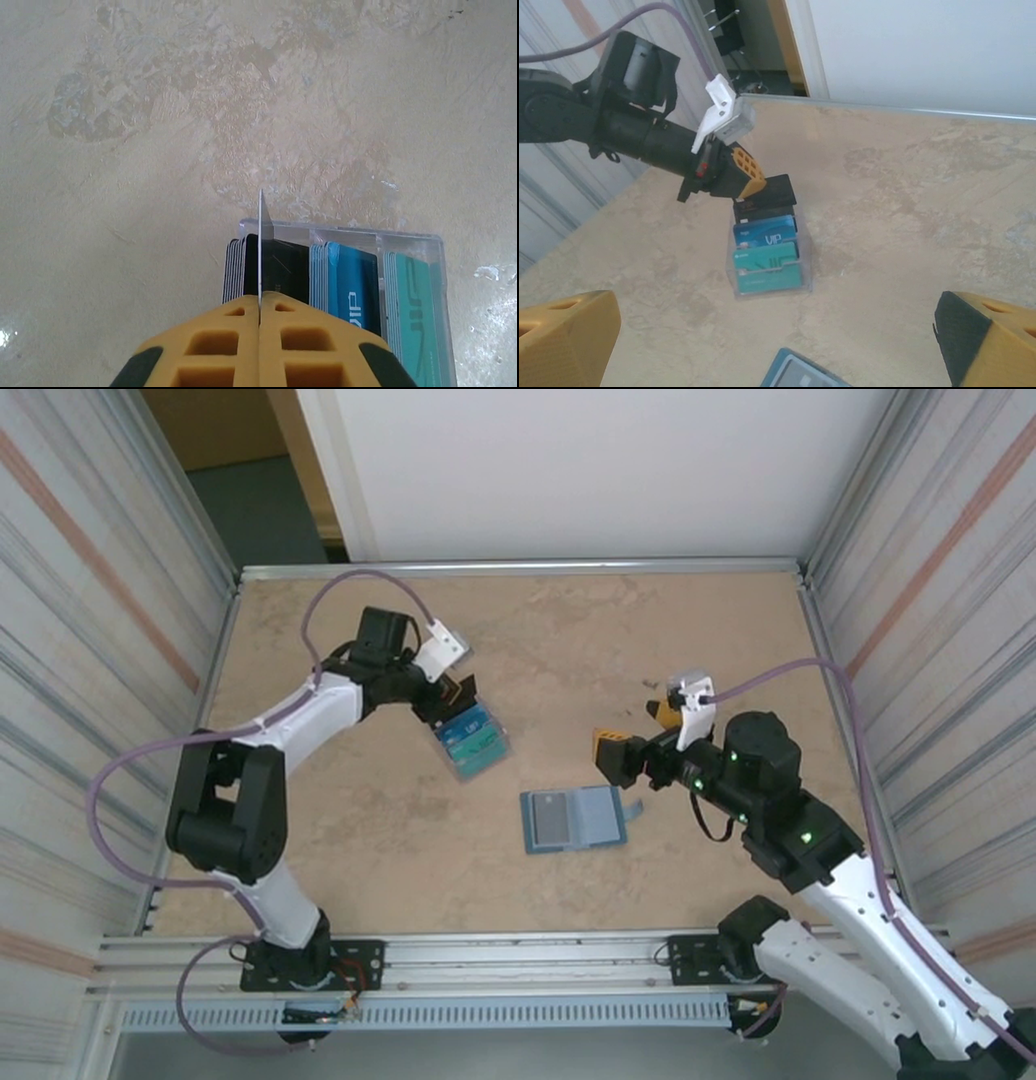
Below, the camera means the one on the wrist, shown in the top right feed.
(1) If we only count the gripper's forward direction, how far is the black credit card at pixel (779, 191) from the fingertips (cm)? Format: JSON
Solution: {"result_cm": 33.4}
